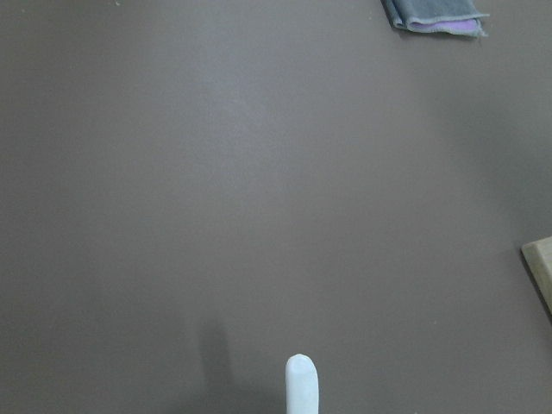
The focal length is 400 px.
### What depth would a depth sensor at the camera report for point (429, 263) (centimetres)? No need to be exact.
34

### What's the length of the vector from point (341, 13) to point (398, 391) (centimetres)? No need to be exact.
37

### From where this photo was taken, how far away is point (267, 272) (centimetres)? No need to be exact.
30

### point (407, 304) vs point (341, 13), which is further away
point (341, 13)

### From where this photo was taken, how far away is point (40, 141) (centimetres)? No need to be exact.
29

